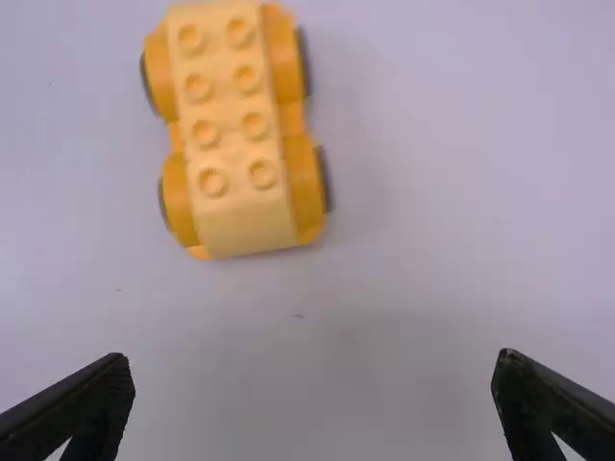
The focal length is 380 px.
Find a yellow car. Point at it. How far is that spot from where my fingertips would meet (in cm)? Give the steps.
Where the fingertips would meet: at (311, 373), depth ≈ 9.5 cm
Yellow car: at (233, 130), depth ≈ 12.5 cm
Forward = object depth − fingertip depth = 12.5 − 9.5 = 3.0 cm
Right of the fingertips ≈ -2.6 cm
Down from the fingertips ≈ -7.0 cm
Straight-line distance = √(forward² + right² + down²) = √(3.0² + (-2.6)² + (-7.0)²) = 8.0 cm
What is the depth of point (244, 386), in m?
0.16
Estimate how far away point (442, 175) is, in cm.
16.3
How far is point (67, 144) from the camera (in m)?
0.16
